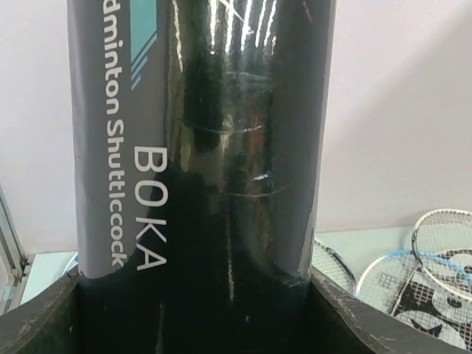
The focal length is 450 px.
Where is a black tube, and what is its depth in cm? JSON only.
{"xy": [201, 41], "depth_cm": 8.7}
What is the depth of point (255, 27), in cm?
8.8
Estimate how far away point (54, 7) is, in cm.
59.9
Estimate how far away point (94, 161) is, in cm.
10.2
